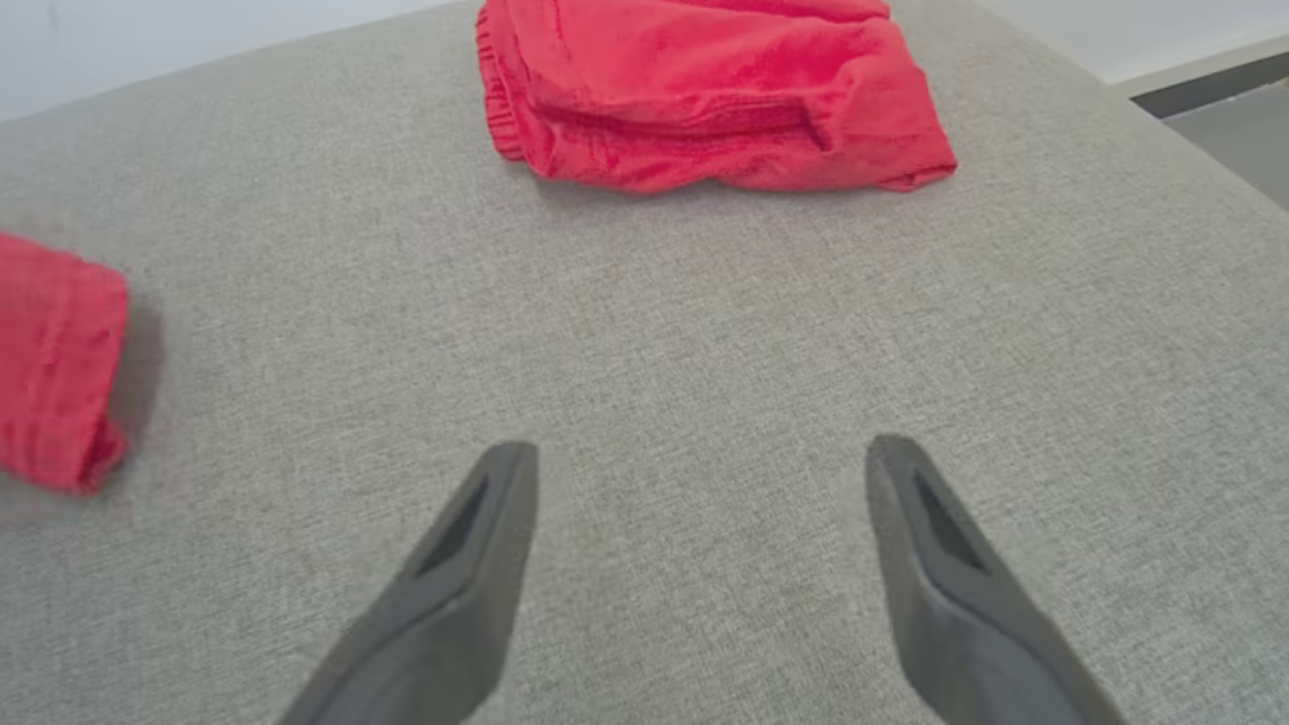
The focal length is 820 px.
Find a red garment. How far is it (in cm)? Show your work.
Pixel: (688, 59)
Edge pixels: (479, 47), (922, 74)
Apparent size = √((922 − 479)² + (74 − 47)²) = 444 px
Physical size ≈ 15.4 cm
Depth = focal length × physical size / apparent size = 820 × 15.4 / 444 = 28.4 cm
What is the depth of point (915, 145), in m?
0.273
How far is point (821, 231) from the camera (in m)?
0.267
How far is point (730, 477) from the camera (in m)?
0.212
